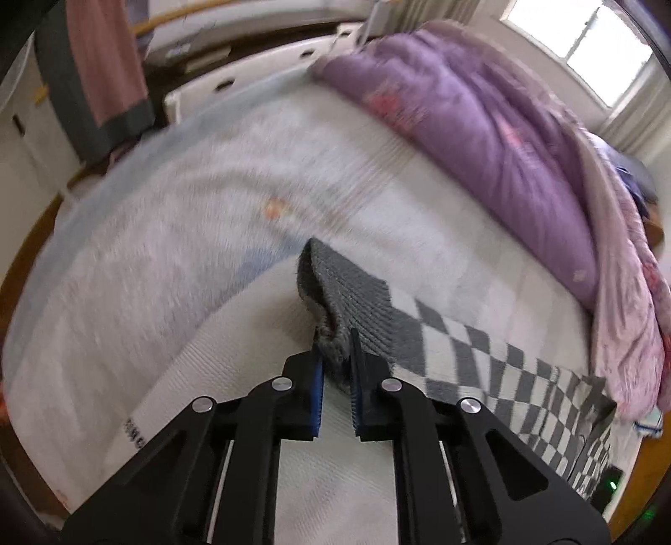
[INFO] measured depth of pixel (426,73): 35.2 cm
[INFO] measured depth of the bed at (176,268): 23.4 cm
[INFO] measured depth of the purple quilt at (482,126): 34.4 cm
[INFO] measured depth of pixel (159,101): 65.1 cm
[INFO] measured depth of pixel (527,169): 34.1 cm
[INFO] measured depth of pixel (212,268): 24.5 cm
